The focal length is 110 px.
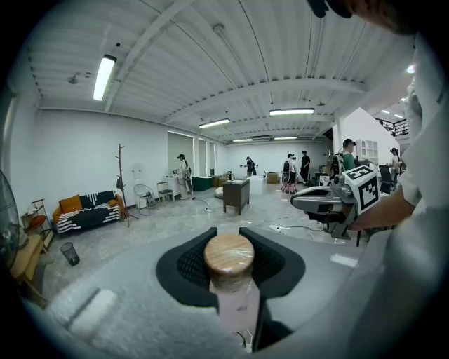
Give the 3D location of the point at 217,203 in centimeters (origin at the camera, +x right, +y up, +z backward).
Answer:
(-29.6, -80.3, -331.1)

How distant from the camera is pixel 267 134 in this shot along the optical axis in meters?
5.234

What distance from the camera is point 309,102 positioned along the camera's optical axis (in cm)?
211.9

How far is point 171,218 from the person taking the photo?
7.460 feet

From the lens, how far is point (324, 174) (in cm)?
368.2

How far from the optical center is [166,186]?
11.111 feet

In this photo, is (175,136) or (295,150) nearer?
(175,136)

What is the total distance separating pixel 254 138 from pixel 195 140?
3252 millimetres

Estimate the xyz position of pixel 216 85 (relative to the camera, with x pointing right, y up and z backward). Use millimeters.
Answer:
(-217, 2014, -1859)

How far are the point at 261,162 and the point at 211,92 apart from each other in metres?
4.754

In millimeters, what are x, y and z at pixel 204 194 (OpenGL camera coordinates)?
(-900, -660, -4265)

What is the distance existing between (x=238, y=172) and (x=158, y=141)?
180.23 inches

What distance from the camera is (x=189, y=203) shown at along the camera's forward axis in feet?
10.705

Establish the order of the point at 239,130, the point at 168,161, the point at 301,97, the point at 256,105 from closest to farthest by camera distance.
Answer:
the point at 301,97 < the point at 256,105 < the point at 168,161 < the point at 239,130

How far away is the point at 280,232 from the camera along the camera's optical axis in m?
1.717

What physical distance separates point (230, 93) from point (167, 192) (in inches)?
128.06

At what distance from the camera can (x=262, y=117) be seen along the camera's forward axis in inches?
140.43

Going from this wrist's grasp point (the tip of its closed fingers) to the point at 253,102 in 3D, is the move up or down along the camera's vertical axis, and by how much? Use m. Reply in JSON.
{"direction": "up", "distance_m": 2.201}

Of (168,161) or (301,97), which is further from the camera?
(168,161)

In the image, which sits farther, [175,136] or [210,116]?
[175,136]

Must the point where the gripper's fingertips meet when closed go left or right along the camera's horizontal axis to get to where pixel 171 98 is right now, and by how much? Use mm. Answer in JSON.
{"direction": "left", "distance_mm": 1397}

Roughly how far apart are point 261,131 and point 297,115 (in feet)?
7.743

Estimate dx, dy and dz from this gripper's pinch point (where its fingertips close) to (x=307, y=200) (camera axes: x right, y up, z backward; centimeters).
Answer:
(15.4, 1.0, -7.2)

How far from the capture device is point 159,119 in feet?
9.876

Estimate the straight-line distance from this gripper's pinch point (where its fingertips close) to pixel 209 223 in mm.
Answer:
2242

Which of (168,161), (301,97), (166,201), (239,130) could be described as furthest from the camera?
(239,130)

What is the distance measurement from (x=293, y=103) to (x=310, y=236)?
3.328m
